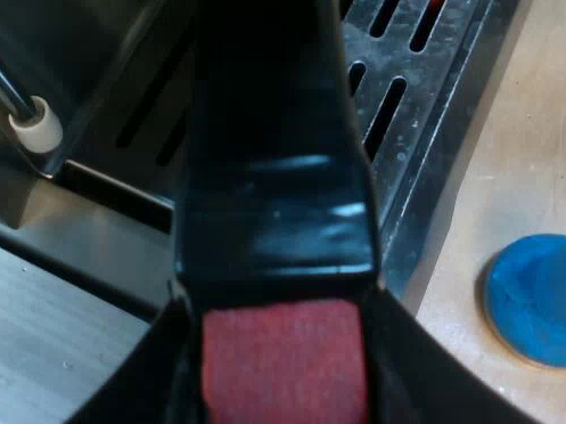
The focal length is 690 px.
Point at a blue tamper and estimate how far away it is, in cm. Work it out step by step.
Location: (547, 300)
Endpoints: (545, 234), (545, 364)
Size in pixels = 364 − 234 = 130 px
True size ≈ 4.9 cm
Depth = focal length × true size ÷ size in pixels = 690 × 4.9 ÷ 130 = 26.0 cm
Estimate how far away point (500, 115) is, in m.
0.308
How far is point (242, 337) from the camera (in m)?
0.088
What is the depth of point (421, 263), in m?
0.234
